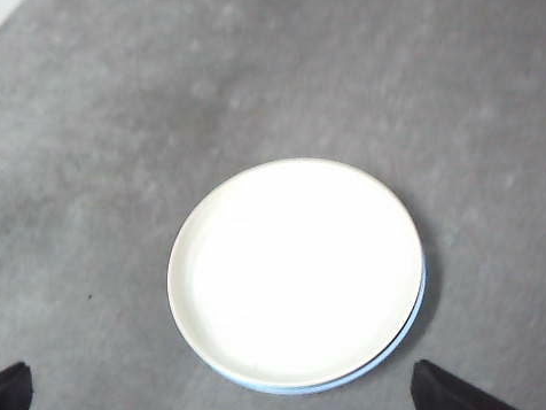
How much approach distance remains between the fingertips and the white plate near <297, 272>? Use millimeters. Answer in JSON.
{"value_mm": 298}
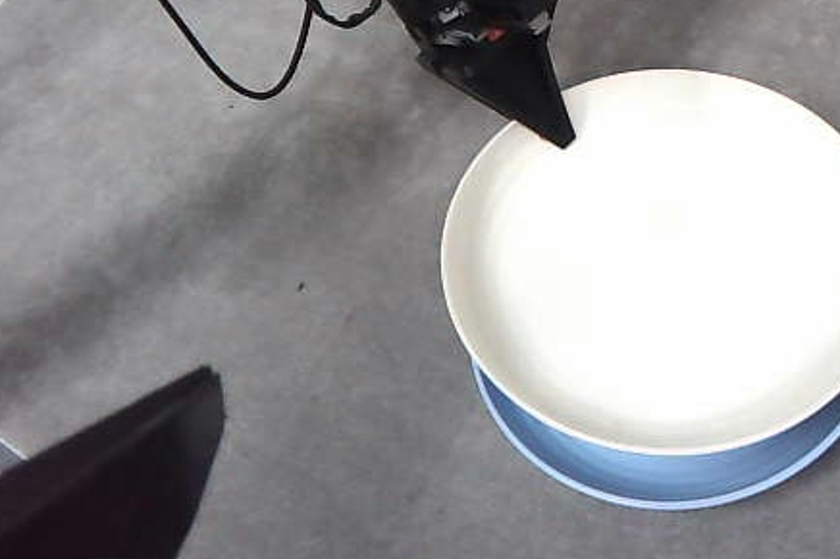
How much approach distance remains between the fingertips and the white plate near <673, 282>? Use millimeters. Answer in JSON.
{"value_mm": 266}
